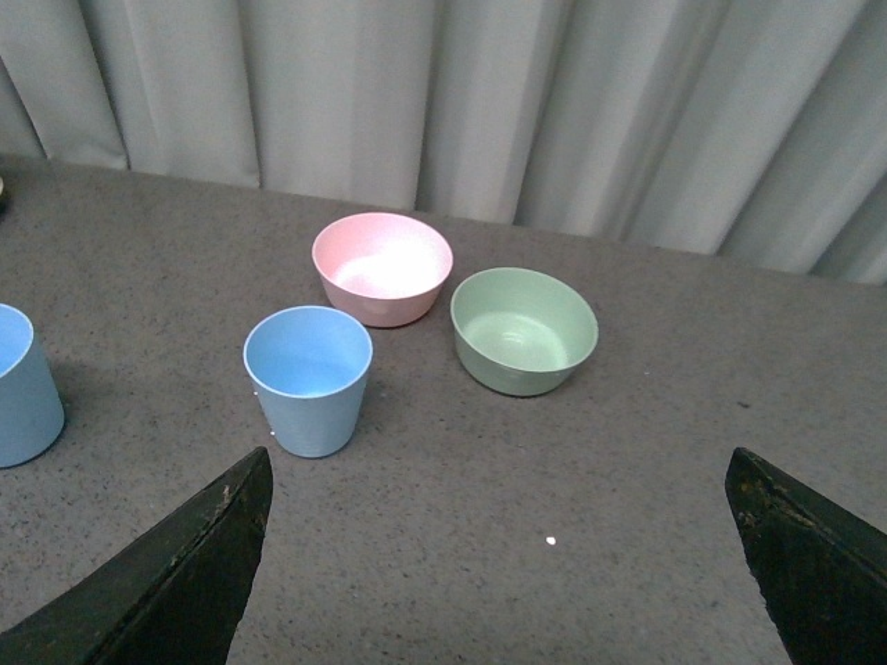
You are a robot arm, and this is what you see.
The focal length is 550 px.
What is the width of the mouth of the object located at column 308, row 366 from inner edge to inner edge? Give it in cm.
7.4

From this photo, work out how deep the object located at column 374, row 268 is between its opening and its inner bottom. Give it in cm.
4.3

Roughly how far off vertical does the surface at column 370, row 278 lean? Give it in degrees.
81

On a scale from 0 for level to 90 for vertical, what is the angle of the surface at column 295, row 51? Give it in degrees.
88

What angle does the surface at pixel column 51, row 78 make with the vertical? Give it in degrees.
9

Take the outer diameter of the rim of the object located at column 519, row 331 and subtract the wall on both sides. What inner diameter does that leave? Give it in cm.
11.2

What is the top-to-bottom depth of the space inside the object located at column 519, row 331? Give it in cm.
4.4

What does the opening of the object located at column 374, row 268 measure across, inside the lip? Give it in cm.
11.6

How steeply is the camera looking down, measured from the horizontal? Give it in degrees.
43

